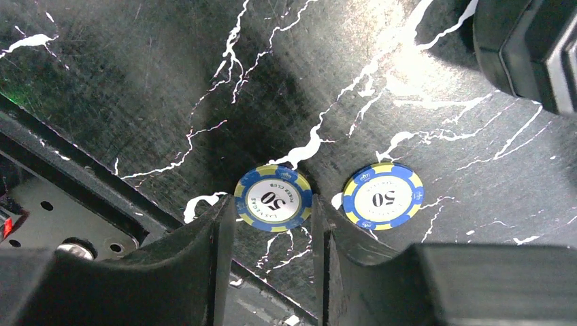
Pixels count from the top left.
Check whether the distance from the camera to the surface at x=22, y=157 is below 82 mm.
no
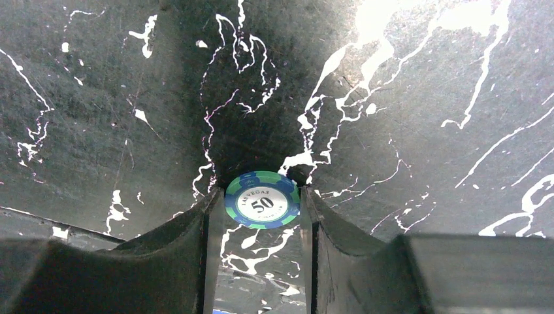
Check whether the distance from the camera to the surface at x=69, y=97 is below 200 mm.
yes
